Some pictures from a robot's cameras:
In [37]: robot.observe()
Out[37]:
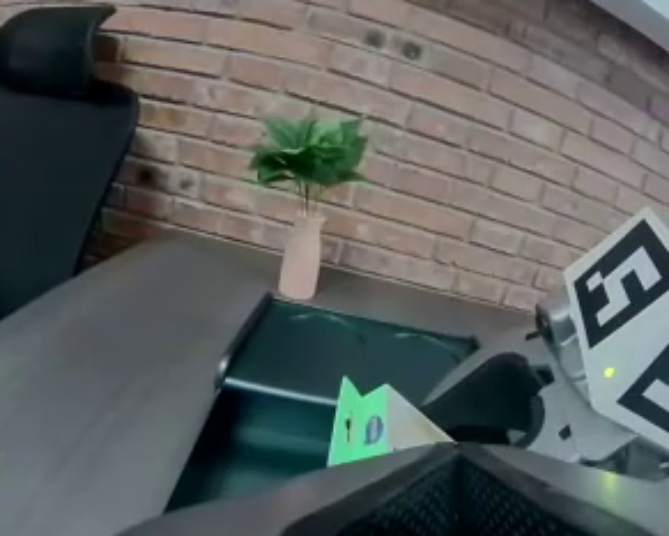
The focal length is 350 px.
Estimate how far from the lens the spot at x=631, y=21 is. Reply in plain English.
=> Judging by eye, the spot at x=631, y=21 is 16.5 in from the camera.
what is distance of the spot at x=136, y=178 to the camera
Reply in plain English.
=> The range from the camera to the spot at x=136, y=178 is 29.3 in.
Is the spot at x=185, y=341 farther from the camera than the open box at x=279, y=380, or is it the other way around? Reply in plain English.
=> Of the two, the spot at x=185, y=341 and the open box at x=279, y=380, the farther is the spot at x=185, y=341.
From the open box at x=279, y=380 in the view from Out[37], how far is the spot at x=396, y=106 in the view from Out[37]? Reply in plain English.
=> The actual distance between the open box at x=279, y=380 in the view from Out[37] and the spot at x=396, y=106 in the view from Out[37] is close to 21.5 in.
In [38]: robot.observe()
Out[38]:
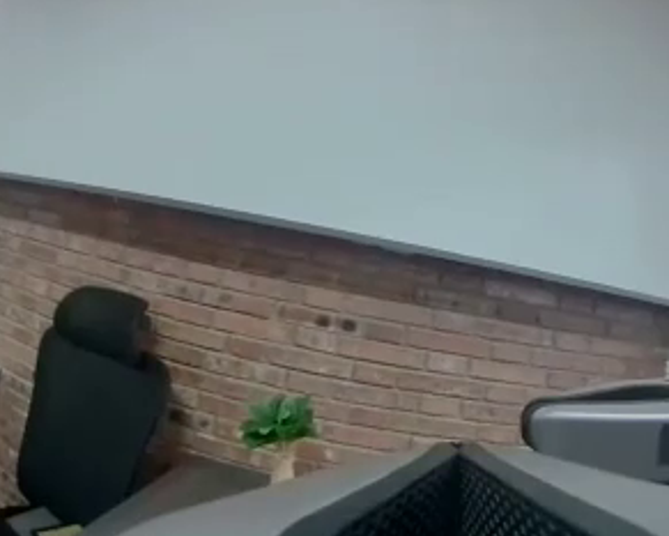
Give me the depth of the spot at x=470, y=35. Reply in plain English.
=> The camera sees the spot at x=470, y=35 at a depth of 34.7 in.
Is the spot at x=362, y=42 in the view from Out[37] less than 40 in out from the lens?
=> Yes
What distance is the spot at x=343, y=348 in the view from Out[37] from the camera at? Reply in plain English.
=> The distance between the lens and the spot at x=343, y=348 in the view from Out[37] is 13.1 in.
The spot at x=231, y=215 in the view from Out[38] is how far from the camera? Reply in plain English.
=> In camera coordinates, the spot at x=231, y=215 in the view from Out[38] has a depth of 37.9 in.
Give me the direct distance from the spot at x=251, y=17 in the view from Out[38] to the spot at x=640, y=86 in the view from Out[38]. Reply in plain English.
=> Going straight from the spot at x=251, y=17 in the view from Out[38] to the spot at x=640, y=86 in the view from Out[38] covers 51.6 in.
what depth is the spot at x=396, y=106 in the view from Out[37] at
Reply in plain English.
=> The estimated depth of the spot at x=396, y=106 in the view from Out[37] from the camera is 24.4 in.
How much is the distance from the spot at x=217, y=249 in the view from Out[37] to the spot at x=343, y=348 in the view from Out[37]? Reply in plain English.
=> The vector from the spot at x=217, y=249 in the view from Out[37] to the spot at x=343, y=348 in the view from Out[37] has a length of 18.1 in.
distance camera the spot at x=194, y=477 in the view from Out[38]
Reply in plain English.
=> Judging by eye, the spot at x=194, y=477 in the view from Out[38] is 33.6 in from the camera.
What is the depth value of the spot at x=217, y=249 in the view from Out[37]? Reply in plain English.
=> The spot at x=217, y=249 in the view from Out[37] appears at a camera distance of 27.9 in.
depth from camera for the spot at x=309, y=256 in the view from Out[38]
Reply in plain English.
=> From where the picture was taken, the spot at x=309, y=256 in the view from Out[38] is about 39.9 in away.
